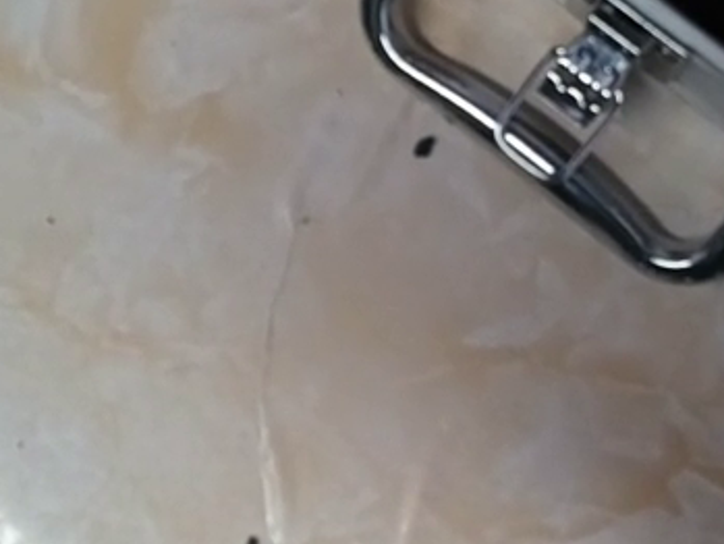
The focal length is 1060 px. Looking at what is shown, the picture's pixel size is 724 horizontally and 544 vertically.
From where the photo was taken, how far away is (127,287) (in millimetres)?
240

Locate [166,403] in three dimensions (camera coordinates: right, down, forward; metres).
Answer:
(-0.044, 0.030, 0.237)

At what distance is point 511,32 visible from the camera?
0.240 meters

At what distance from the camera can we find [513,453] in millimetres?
231

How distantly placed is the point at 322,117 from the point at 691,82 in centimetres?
8.4

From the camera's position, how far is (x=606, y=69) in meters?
0.214

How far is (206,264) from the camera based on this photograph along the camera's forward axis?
24.0cm

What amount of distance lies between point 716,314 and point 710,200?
26mm

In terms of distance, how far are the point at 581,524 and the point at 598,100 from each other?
0.304ft

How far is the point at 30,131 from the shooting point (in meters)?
0.246

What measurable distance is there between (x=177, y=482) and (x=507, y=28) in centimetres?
12.8

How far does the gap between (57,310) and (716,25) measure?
15.8cm

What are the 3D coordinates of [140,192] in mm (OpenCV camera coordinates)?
(-51, -18, 242)

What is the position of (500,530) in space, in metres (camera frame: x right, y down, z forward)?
(0.030, 0.057, 0.229)

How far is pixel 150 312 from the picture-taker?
23.9 cm

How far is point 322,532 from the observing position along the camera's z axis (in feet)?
0.760

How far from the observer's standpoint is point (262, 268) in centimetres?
23.9
